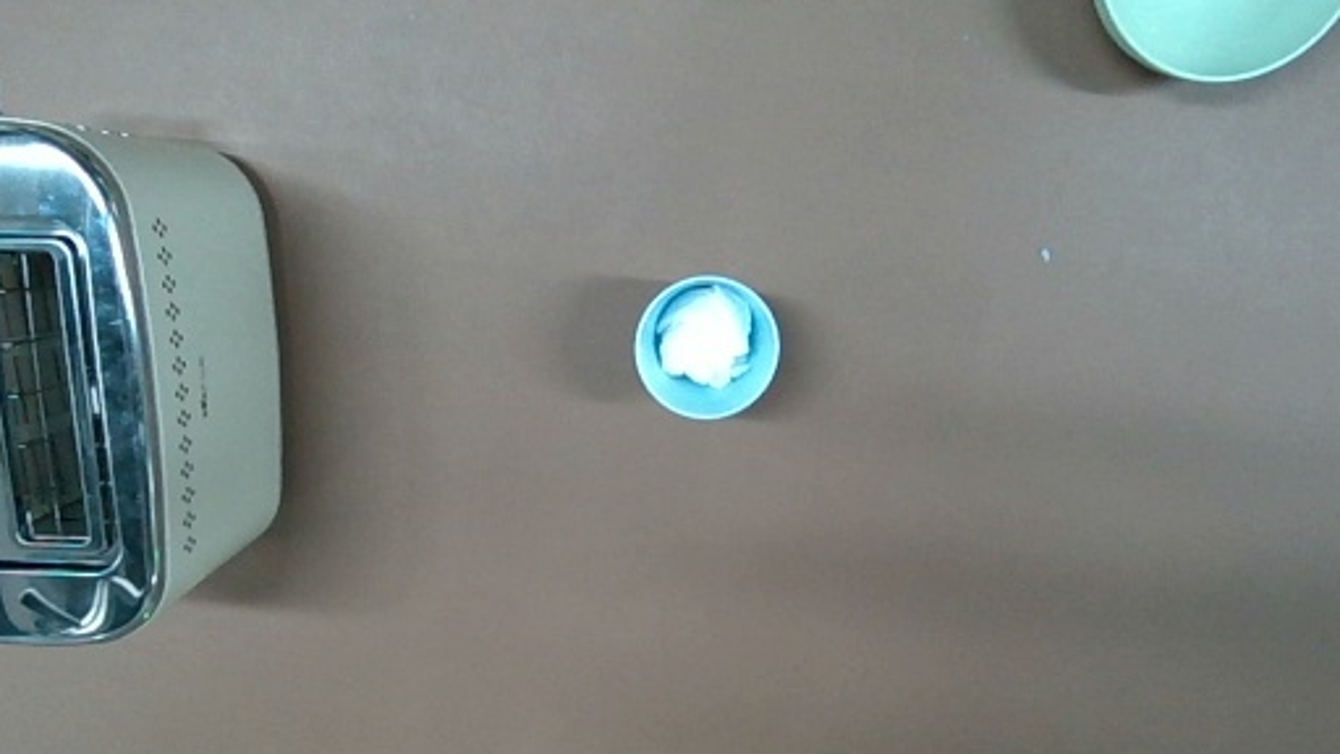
If the robot picked up the toaster, it would carry it to the outer cup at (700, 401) by moving it to the right in the frame.
Vertical direction in the photo, the toaster to the outer cup: down.
